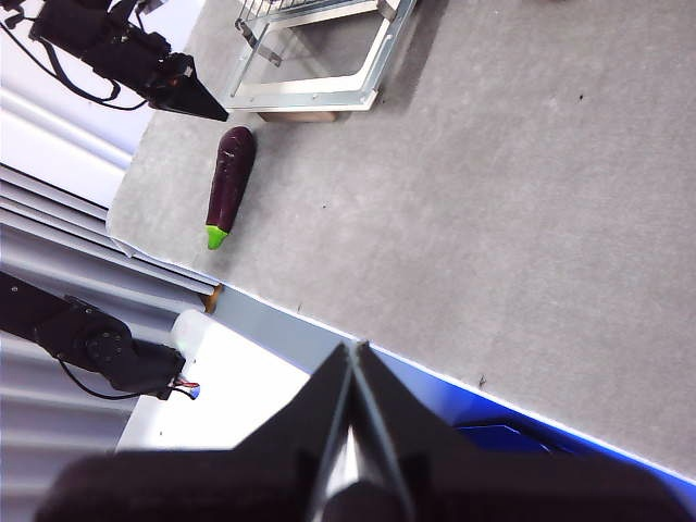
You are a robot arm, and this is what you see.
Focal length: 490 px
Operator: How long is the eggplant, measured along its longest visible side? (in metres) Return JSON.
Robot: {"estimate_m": 0.162}
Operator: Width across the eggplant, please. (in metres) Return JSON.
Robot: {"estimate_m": 0.043}
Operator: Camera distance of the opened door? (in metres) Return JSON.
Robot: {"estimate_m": 0.651}
